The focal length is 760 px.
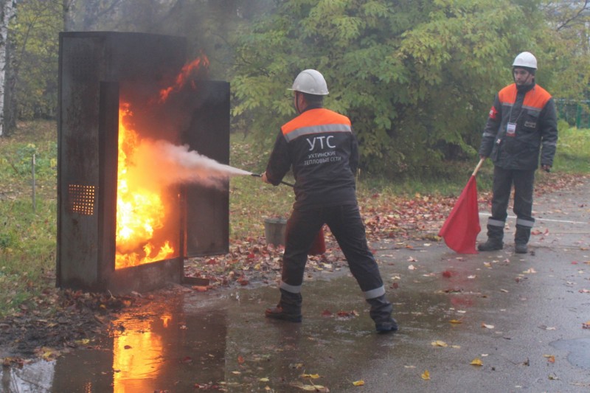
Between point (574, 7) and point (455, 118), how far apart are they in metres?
11.9

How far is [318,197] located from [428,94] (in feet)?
35.2

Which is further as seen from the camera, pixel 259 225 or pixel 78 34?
pixel 259 225

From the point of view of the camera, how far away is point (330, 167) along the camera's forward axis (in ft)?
19.8

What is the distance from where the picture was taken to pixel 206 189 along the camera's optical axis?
7.53m

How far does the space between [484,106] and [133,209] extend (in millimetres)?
11718

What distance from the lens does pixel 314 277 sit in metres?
8.03

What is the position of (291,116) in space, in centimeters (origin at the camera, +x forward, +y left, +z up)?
(1606, 7, 169)

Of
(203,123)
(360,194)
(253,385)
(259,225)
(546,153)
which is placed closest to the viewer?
(253,385)

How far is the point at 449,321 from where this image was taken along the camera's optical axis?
639 centimetres

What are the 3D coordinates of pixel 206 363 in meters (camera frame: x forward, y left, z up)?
(5.18, 0.61, -1.14)

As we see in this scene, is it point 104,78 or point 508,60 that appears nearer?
point 104,78

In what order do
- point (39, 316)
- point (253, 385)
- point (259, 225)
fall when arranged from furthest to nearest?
point (259, 225)
point (39, 316)
point (253, 385)

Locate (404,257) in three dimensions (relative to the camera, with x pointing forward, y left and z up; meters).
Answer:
(9.15, -1.32, -0.74)

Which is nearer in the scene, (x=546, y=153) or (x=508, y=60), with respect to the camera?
(x=546, y=153)

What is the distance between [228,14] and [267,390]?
684cm

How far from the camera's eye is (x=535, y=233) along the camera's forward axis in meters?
11.0

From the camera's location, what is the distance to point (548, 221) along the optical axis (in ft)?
40.4

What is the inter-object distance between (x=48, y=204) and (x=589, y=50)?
1818 cm

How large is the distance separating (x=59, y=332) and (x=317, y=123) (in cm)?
253

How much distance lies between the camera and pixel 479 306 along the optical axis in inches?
274

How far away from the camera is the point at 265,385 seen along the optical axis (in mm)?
4734

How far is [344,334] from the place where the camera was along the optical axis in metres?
5.95
